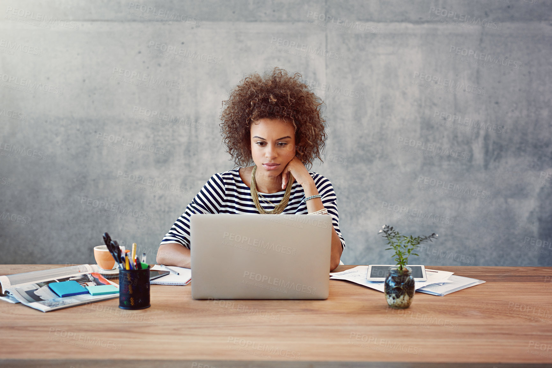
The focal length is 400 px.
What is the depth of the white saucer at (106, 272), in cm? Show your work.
Opposite edges: (98, 271), (119, 271)
True span ≈ 6.7 cm
Apparent span = 119 − 98 = 21 px
Distance from the camera = focal length × true span / apparent span = 400 × 6.7 / 21 = 127.6 cm
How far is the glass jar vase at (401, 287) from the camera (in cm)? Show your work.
Opposite edges: (397, 266), (397, 308)
True span ≈ 10.4 cm
Apparent span = 308 − 266 = 42 px
Distance from the camera = focal length × true span / apparent span = 400 × 10.4 / 42 = 99.0 cm
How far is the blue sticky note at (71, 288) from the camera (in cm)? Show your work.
Opposite edges: (48, 285), (88, 292)
True span ≈ 11.0 cm
Apparent span = √((88 − 48)² + (292 − 285)²) = 41 px
Distance from the camera = focal length × true span / apparent span = 400 × 11.0 / 41 = 107.3 cm
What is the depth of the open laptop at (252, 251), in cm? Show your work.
Opposite edges: (190, 256), (330, 256)
True span ≈ 35.7 cm
Apparent span = 330 − 190 = 140 px
Distance from the camera = focal length × true span / apparent span = 400 × 35.7 / 140 = 102.0 cm
